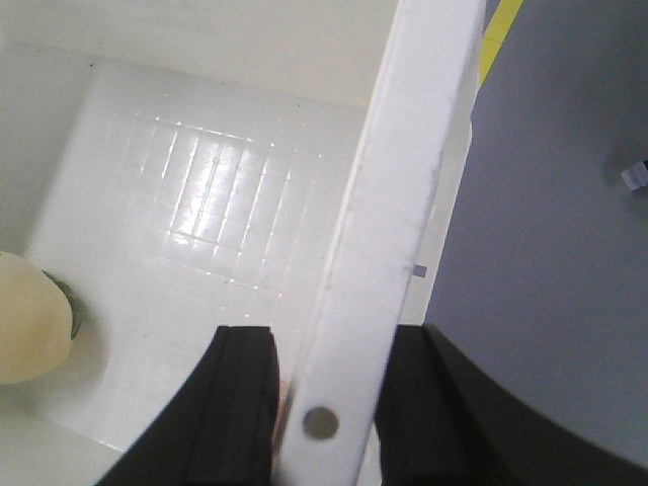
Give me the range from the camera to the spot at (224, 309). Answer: Seen from the camera, the spot at (224, 309) lies at a depth of 0.324 m.
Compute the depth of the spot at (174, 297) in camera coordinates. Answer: In camera coordinates, the spot at (174, 297) has a depth of 0.332 m.
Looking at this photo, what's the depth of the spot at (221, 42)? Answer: Relative to the camera, the spot at (221, 42) sits at a depth of 0.321 m.
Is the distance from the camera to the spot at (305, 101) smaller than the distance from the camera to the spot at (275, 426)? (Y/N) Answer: N
